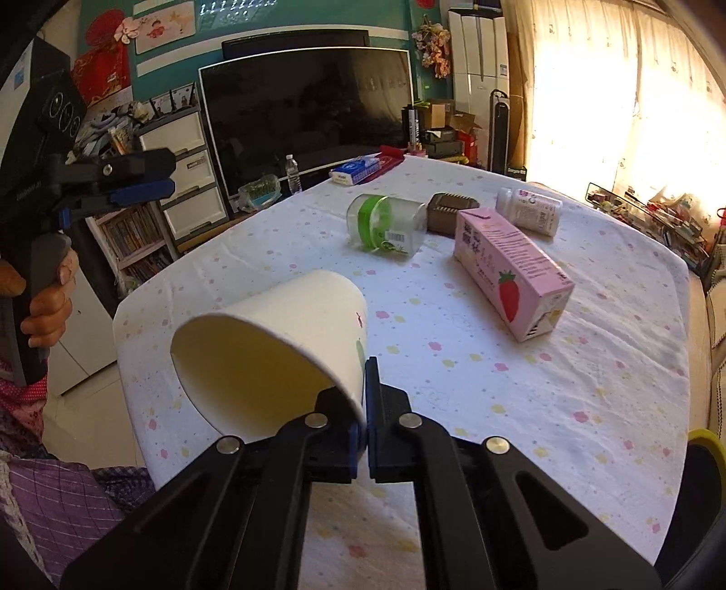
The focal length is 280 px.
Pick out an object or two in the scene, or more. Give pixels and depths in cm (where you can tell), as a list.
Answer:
- yellow-rimmed bin (703, 443)
- white flower-print tablecloth (499, 409): 14.9 cm

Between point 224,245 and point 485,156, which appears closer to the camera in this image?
point 224,245

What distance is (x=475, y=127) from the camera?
1939 millimetres

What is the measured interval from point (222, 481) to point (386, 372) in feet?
0.462

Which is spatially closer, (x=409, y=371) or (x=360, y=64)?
(x=409, y=371)

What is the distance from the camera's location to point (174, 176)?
1045 mm

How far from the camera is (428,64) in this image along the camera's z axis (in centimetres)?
171.3

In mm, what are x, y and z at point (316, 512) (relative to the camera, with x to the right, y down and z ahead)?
(-24, 115, 115)

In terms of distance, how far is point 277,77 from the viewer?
122.6cm

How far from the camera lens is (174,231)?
1.191 metres

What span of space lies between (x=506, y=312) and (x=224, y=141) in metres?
1.652

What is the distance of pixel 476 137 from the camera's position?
1989 mm

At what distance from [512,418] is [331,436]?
128 millimetres

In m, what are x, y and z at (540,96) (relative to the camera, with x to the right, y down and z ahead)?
(1.703, -1.908, 1.707)

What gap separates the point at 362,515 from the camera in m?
0.113

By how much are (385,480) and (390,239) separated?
0.232 meters

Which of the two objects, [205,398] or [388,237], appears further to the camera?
[388,237]

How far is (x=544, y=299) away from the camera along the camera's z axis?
0.155m
